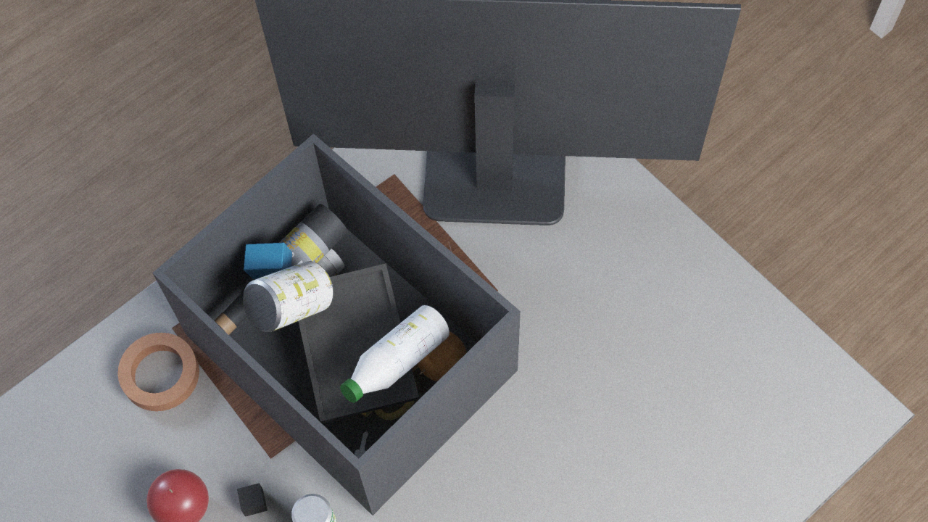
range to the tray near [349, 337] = 1.9 m
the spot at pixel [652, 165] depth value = 2.8 m
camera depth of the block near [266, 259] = 1.9 m
